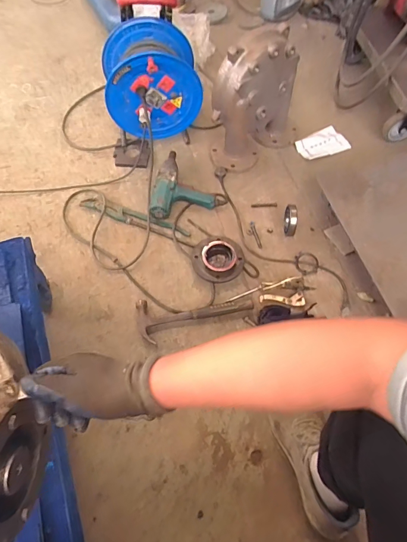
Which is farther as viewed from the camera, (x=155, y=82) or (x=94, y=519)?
(x=155, y=82)

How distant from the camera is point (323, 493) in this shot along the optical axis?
684 mm

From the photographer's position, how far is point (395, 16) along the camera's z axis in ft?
4.368

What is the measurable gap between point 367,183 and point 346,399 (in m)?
0.888

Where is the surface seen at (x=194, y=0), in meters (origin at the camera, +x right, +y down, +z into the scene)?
(-0.048, -1.408, 1.831)

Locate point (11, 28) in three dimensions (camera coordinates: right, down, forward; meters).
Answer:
(-0.914, -1.155, 1.676)

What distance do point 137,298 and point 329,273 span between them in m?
0.570

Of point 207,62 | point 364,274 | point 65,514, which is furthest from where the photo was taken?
point 207,62

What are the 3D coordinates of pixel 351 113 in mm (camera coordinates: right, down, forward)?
(554, -590, 1313)

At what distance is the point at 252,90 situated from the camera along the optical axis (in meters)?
1.053

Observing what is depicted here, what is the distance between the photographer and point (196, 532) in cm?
74.1

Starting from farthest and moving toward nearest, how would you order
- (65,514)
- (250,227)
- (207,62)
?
(207,62), (250,227), (65,514)

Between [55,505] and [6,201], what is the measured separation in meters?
0.950

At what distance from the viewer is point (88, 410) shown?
364mm

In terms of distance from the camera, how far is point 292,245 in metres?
1.074

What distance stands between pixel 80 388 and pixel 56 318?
2.180ft

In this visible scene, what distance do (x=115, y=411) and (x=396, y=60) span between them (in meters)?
1.362

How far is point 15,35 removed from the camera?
1644 millimetres

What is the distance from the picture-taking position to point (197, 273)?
1.022 metres

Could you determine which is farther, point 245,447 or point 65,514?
point 245,447

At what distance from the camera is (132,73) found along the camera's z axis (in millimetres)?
1022

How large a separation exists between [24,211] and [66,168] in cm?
21.1

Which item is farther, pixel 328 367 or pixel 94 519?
pixel 94 519
